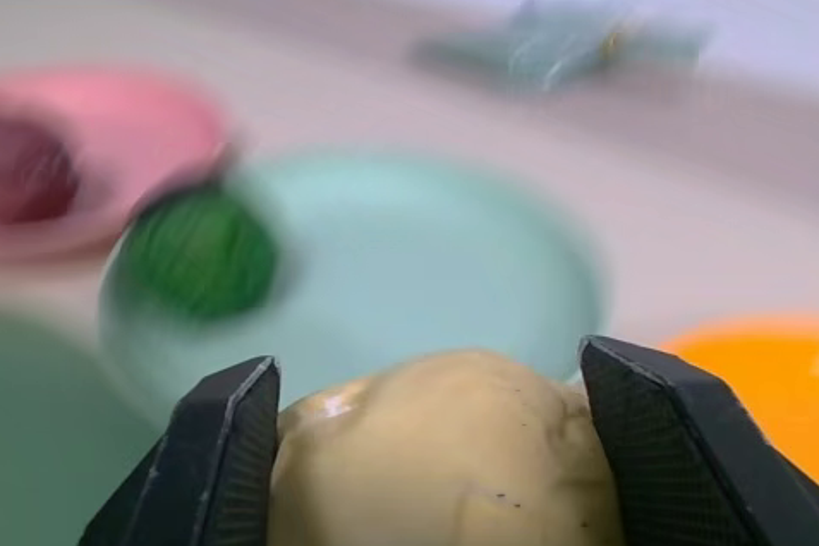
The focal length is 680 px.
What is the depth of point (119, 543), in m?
0.063
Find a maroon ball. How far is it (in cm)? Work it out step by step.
Pixel: (4, 167)
Edge pixels: (6, 115), (6, 224)
Size in pixels = 224 − 115 = 109 px
Physical size ≈ 5.0 cm
Depth = focal length × physical size / size in pixels = 680 × 5.0 / 109 = 31.2 cm
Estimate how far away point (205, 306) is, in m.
0.258
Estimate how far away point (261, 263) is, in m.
0.263
